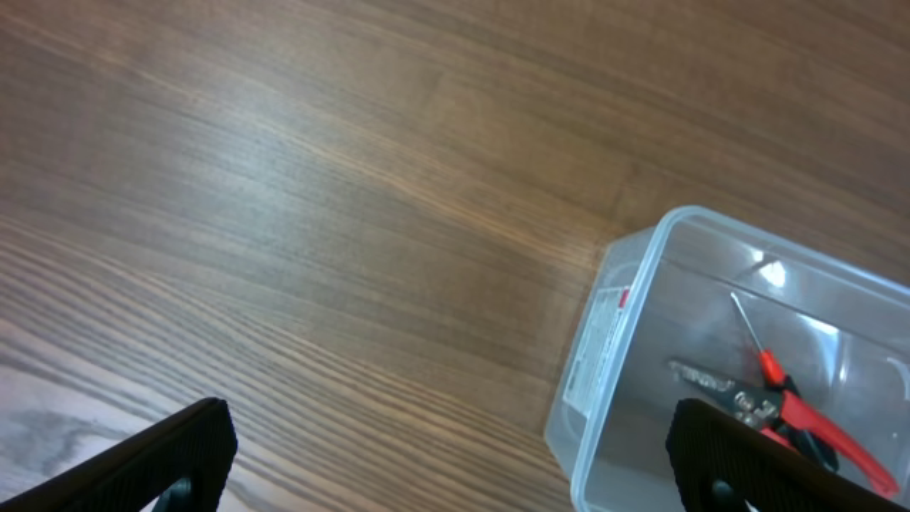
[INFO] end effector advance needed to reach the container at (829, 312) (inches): 9.3
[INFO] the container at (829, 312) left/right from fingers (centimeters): 29.5 to the right
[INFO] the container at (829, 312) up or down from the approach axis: down
